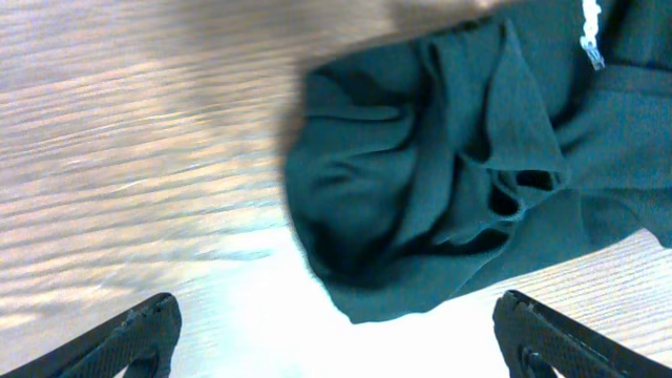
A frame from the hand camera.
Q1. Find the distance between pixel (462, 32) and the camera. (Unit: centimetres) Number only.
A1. 22.7

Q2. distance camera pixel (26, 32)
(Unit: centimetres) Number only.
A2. 20.3

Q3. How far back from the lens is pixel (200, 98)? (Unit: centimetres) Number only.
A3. 21.7

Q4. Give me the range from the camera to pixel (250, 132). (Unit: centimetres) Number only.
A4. 22.3

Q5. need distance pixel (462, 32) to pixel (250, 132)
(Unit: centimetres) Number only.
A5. 15.6

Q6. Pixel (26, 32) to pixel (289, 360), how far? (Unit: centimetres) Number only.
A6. 26.8

